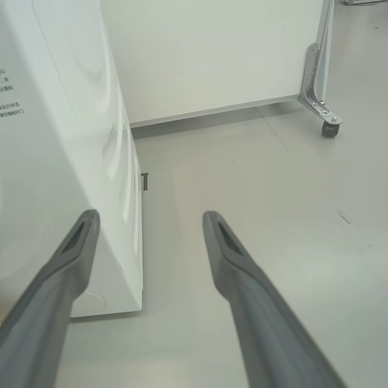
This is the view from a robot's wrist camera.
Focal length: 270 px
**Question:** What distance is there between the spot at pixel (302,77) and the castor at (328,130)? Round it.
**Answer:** approx. 0.19m

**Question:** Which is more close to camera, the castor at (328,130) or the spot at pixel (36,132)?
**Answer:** the spot at pixel (36,132)

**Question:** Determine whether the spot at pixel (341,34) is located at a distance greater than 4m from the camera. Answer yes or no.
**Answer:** no

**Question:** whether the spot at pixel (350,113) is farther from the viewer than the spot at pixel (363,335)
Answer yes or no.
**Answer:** yes

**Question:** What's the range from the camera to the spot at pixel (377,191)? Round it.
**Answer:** approx. 0.70m

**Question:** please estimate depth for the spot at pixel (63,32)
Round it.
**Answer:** approx. 0.25m

